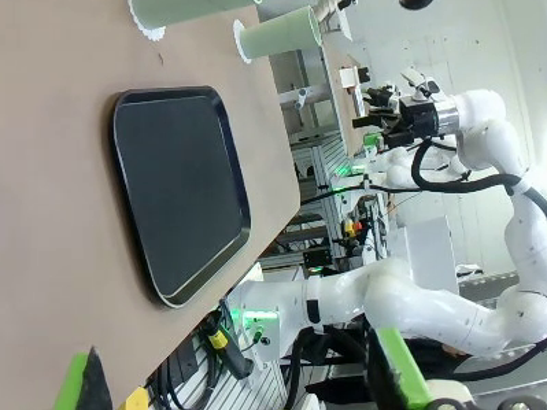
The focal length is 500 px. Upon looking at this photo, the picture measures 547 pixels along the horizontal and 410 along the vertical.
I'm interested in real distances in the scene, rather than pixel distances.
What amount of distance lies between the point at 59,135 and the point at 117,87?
0.13 metres

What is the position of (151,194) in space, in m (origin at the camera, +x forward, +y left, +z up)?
(0.573, 0.143, 0.012)

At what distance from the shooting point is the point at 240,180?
0.84 m

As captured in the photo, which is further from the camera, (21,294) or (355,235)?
(355,235)

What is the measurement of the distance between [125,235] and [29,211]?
14.4 centimetres

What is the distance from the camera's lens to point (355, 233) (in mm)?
2555

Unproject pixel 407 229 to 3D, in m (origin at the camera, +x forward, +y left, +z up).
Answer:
(2.650, -0.734, -0.140)

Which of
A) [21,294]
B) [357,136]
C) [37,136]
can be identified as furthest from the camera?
[357,136]

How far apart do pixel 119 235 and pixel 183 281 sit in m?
0.14

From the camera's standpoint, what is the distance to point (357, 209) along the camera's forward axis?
2.71 meters

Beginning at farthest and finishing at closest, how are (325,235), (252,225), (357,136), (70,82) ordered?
(357,136) → (325,235) → (252,225) → (70,82)

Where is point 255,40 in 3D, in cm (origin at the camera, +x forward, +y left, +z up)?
(99.6, 3.5, 34.2)

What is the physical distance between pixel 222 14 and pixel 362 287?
642mm

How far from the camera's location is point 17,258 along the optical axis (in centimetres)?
35.8

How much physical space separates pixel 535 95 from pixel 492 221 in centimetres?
123.3

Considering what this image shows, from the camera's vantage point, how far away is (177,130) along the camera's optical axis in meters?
0.66

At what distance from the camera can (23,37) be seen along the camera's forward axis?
39.2 centimetres

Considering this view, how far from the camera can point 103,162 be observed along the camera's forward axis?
49.2cm

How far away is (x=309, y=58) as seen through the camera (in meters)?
4.42

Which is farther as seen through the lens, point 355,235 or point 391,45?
point 391,45

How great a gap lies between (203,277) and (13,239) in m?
0.33

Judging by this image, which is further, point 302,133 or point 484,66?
point 484,66

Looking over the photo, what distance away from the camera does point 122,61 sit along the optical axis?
0.55m
